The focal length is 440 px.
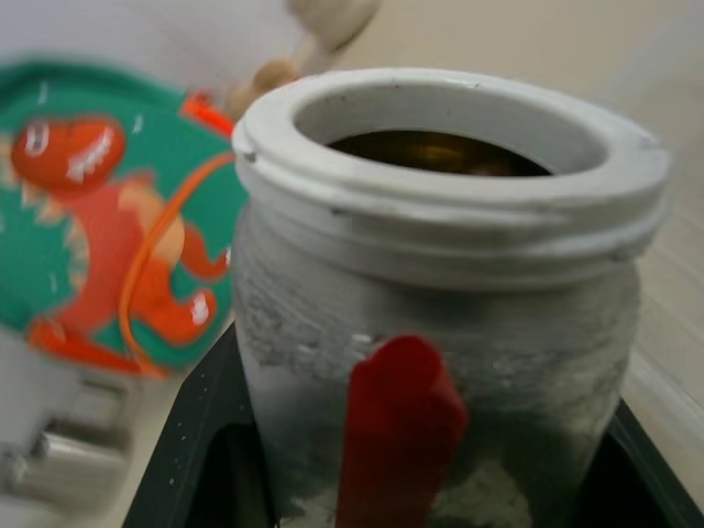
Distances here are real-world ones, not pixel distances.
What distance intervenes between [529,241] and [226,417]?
58mm

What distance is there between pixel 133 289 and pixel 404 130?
0.823 ft

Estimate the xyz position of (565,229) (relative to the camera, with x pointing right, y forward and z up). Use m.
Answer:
(0.039, 0.078, 0.006)

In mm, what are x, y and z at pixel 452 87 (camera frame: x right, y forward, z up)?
(15, 65, 27)

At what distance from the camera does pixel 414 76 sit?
0.064 m

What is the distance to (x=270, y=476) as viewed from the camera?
0.060 meters

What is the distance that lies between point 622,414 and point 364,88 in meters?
0.059

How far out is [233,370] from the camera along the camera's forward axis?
2.47 inches

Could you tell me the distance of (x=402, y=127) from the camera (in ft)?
0.220

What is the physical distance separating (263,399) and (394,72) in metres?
0.051

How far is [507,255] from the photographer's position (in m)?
0.078

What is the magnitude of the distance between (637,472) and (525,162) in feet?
0.162

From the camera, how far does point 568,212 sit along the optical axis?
0.076 m

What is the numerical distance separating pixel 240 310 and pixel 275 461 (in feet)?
0.074

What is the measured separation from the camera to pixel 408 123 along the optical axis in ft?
0.220

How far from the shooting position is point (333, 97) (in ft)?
0.211

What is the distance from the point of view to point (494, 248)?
0.077 m

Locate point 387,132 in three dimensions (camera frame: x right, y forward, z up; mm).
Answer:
(5, 67, 20)
